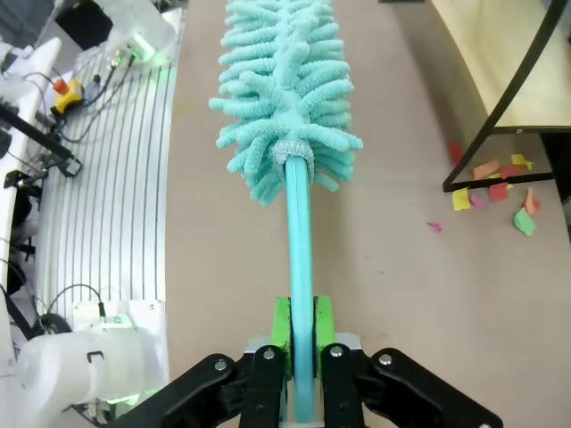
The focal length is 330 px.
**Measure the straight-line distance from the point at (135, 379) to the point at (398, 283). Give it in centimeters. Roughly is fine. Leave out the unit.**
41

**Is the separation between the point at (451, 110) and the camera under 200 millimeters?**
Nope

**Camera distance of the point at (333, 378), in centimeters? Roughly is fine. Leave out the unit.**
9

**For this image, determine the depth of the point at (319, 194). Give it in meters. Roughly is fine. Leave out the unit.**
0.42

